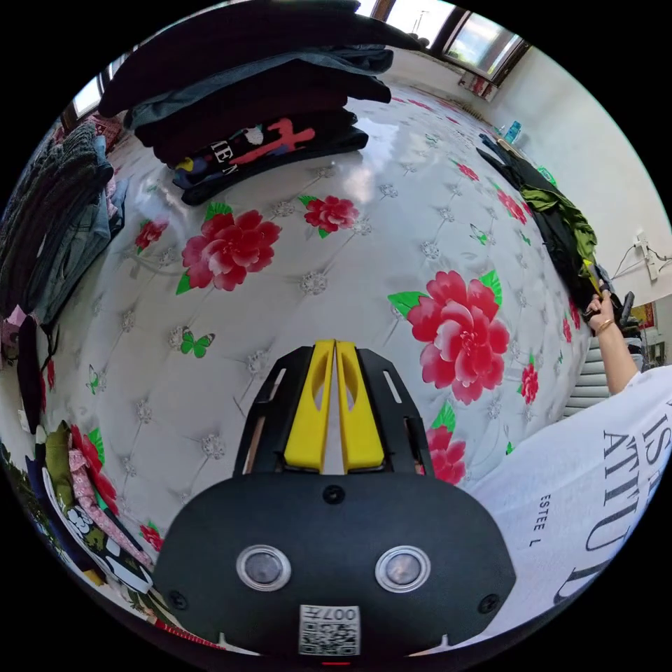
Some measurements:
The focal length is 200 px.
Input: Is the spot at [470, 281] less than 50 cm away from where the picture was taken?
A. Yes
B. No
Output: A. Yes
Input: Depth to the spot at [264, 316], please.
A. 9.4 cm
B. 15.2 cm
C. 24.8 cm
D. 5.8 cm
Output: C. 24.8 cm
Input: Range to the spot at [358, 172]?
A. 31.3 cm
B. 6.0 cm
C. 10.4 cm
D. 18.1 cm
Output: A. 31.3 cm
Input: Can you tell if the spot at [418, 205] is closer to the camera than the spot at [285, 304]?
A. No
B. Yes
Output: A. No
Input: the camera and the spot at [358, 249] more than 57 cm apart?
A. Yes
B. No
Output: B. No
Input: How far are the spot at [358, 249] and the spot at [285, 304] from each other?
A. 24.2 cm
B. 13.9 cm
Output: B. 13.9 cm
Input: What's the range from the camera to the spot at [472, 238]?
A. 53.4 cm
B. 12.1 cm
C. 32.6 cm
D. 19.9 cm
Output: C. 32.6 cm
Input: In the actual world, the spot at [358, 172] is how far from the spot at [472, 238]?
A. 27.2 cm
B. 11.4 cm
C. 17.6 cm
Output: A. 27.2 cm
